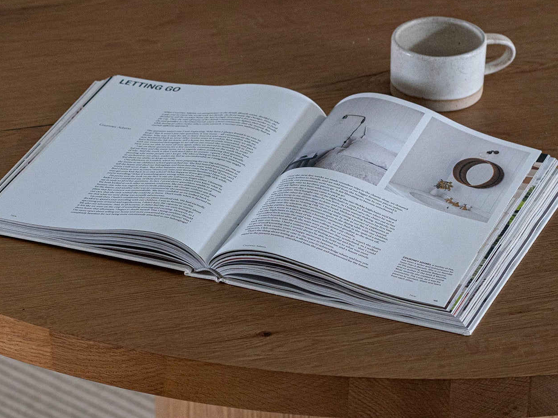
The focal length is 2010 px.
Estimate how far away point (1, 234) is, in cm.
169.3
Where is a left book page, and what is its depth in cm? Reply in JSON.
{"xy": [149, 167], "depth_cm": 172.2}
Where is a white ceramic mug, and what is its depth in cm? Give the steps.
Location: (443, 62)
Edges: (390, 65), (513, 56)
Apparent size = √((513 − 390)² + (65 − 56)²) = 123 px
True size ≈ 11.3 cm
Distance from the camera = focal length × true size / apparent size = 2010 × 11.3 / 123 = 184.7 cm
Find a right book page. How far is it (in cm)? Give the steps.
Location: (387, 200)
Edges: (218, 250), (528, 174)
Apparent size = √((528 − 218)² + (250 − 174)²) = 319 px
True size ≈ 26.3 cm
Distance from the camera = focal length × true size / apparent size = 2010 × 26.3 / 319 = 165.7 cm
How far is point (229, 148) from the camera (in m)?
1.73
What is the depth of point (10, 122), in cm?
185.4
